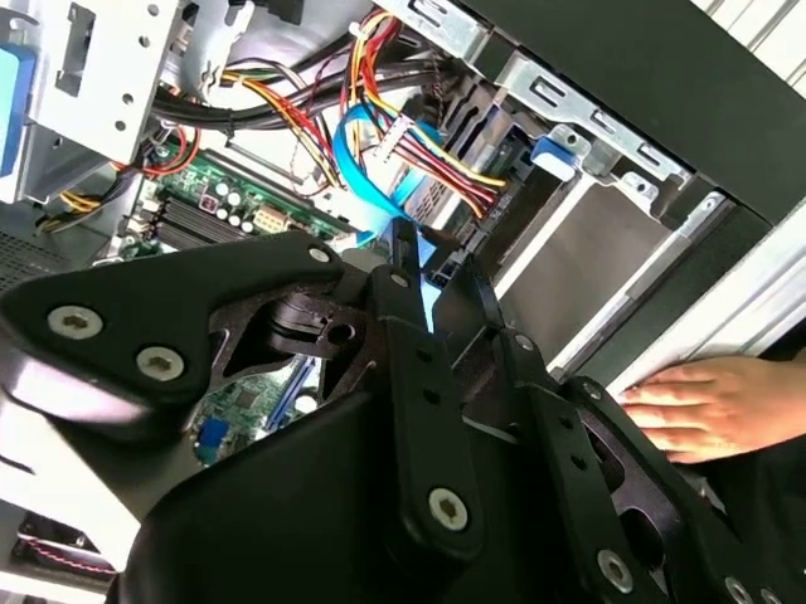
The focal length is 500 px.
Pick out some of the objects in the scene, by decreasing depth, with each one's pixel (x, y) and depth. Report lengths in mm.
green motherboard: [244, 405]; 444 mm
green motherboard: [204, 184]; 334 mm
multicolored wire bundle: [81, 206]; 296 mm
black cable bundle: [323, 95]; 265 mm
multicolored wire bundle: [314, 137]; 263 mm
multicolored wire bundle: [417, 149]; 186 mm

